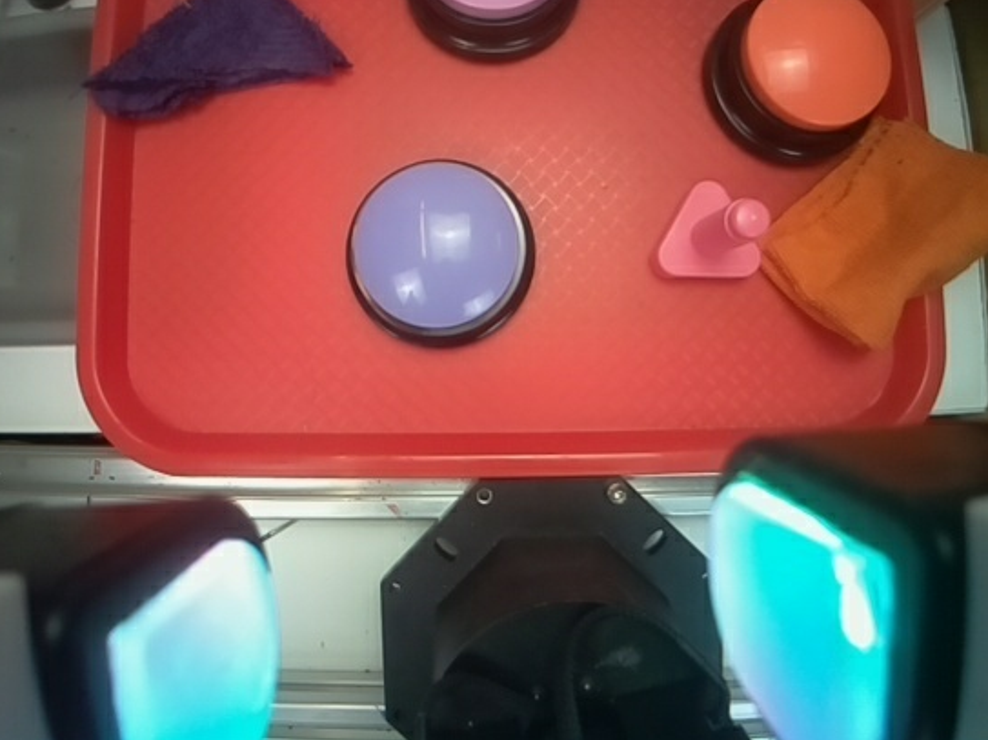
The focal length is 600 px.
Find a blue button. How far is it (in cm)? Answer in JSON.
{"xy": [437, 250], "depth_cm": 25.4}
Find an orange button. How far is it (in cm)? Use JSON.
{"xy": [817, 53], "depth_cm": 26.2}
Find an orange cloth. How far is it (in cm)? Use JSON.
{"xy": [903, 230], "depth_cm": 27.0}
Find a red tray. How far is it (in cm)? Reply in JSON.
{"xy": [495, 446], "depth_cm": 27.5}
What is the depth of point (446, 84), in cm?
29.3
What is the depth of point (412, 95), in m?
0.292
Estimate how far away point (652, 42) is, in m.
0.297
